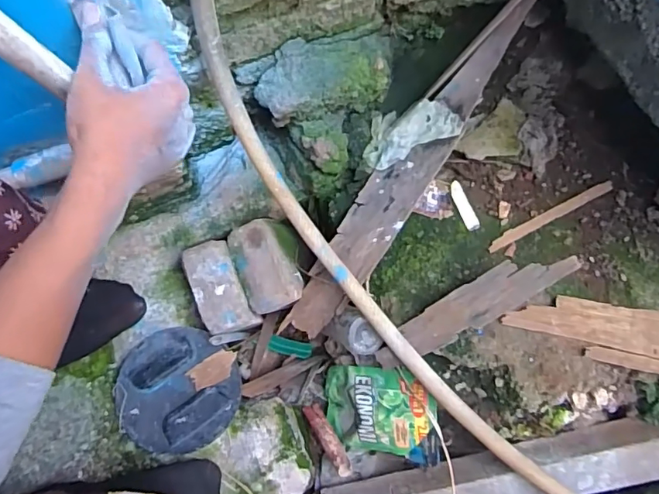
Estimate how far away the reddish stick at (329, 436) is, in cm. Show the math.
Opposite edges: (307, 405), (349, 476)
Actual span ≈ 10.2 cm
Span in pixels = sqrt((349 - 307)^2 + (476 - 405)^2) = 82 px
Focal length ≈ 500 px
Depth = focal length * actual span / span in pixels = 500 * 10.2 / 82 = 62.2 cm
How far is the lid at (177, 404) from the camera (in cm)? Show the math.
Opposite edges: (178, 326), (177, 456)
Actual span ≈ 15.1 cm
Span in pixels = sqrt((178 - 177)^2 + (456 - 326)^2) = 130 px
Depth = focal length * actual span / span in pixels = 500 * 15.1 / 130 = 58.1 cm
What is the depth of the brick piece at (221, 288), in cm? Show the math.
Opposite edges: (198, 244), (239, 332)
Actual span ≈ 11.5 cm
Span in pixels = sqrt((239 - 198)^2 + (332 - 244)^2) = 97 px
Depth = focal length * actual span / span in pixels = 500 * 11.5 / 97 = 59.3 cm
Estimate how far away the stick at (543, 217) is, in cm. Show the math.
Opposite edges: (489, 250), (611, 181)
Actual span ≈ 15.8 cm
Span in pixels = sqrt((611 - 489)^2 + (250 - 181)^2) = 140 px
Depth = focal length * actual span / span in pixels = 500 * 15.8 / 140 = 56.4 cm
